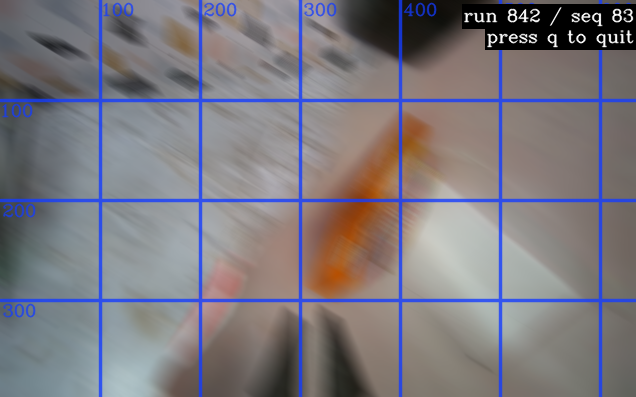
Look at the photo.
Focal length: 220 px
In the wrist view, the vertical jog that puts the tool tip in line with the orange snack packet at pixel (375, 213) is 17 mm up.
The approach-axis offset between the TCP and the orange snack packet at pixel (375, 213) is 58 mm.
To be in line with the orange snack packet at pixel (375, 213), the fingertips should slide 40 mm right.
